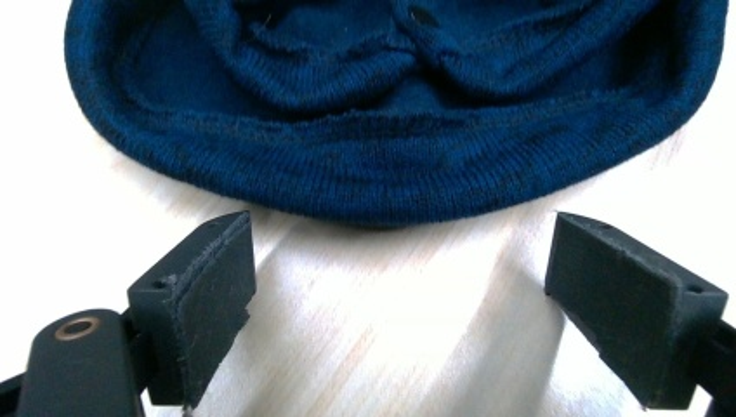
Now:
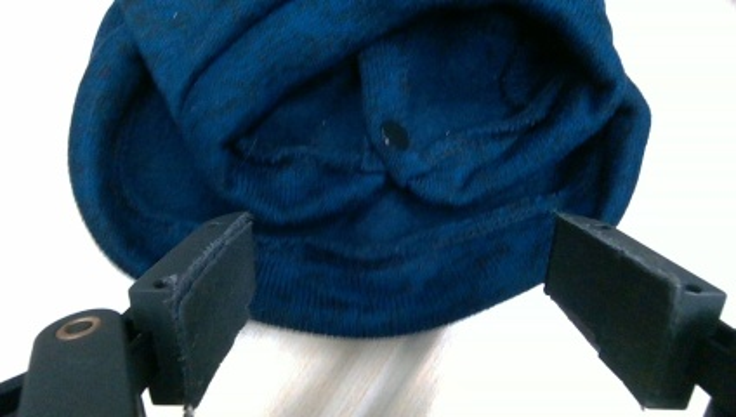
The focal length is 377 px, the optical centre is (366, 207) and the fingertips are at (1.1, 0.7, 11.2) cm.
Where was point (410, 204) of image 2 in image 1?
[443, 93]
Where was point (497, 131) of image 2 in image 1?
[540, 18]
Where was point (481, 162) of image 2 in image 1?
[524, 55]
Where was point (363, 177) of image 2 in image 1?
[388, 53]
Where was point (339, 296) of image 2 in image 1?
[360, 174]
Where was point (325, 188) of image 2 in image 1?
[345, 68]
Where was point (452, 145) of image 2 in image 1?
[488, 40]
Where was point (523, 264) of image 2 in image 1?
[587, 140]
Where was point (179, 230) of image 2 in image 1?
[181, 119]
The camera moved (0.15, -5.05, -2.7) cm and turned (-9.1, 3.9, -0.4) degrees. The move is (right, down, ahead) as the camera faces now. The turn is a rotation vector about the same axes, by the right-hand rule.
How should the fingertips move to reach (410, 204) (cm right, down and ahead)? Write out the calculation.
In image 1: (443, 93)
Lens distortion: small
Without the rotation = (443, 93) rotated by (9.1, -3.9, 0.4) degrees = (422, 26)
Shift in y = 26 - 204 = -178 px
Pixels from centre = 26 - 207 = -181 px
Depth = (focal length * move down - pixels from centre * move ahead) / shift = (377 * (-5.05) - (-181) * (-2.7)) / (-178) = (-1903.85 - 488.7) / (-178) = -2392.55 / (-178) = 13.4 cm
Right of the camera = (x - centre x) * depth / focal length = (410 - 366) * 13.4 / 377 = 1.6 cm
Down from the camera = (y - centre y) * depth / focal length = (204 - 207) * 13.4 / 377 = -0.1 cm
From the fingertips = (right, down, depth) - fingertips = (1.6, -0.1, 13.4) - (1.1, 0.7, 11.2) = (0.5, -0.8, 2.2) cm
Between the fingers? no
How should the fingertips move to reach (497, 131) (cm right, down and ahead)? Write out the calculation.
In image 1: (540, 18)
Lens distortion: small
Without the rotation = (540, 18) rotated by (9.1, -3.9, 0.4) degrees = (527, -55)
Shift in y = -55 - 131 = -186 px
Pixels from centre = -55 - 207 = -262 px
Depth = (focal length * move down - pixels from centre * move ahead) / shift = (377 * (-5.05) - (-262) * (-2.7)) / (-186) = (-1903.85 - 707.4) / (-186) = -2611.25 / (-186) = 14.0 cm
Right of the camera = (x - centre x) * depth / focal length = (497 - 366) * 14.0 / 377 = 4.9 cm
Down from the camera = (y - centre y) * depth / focal length = (131 - 207) * 14.0 / 377 = -2.8 cm
From the fingertips = (right, down, depth) - fingertips = (4.9, -2.8, 14.0) - (1.1, 0.7, 11.2) = (3.8, -3.5, 2.8) cm
Between the fingers? no
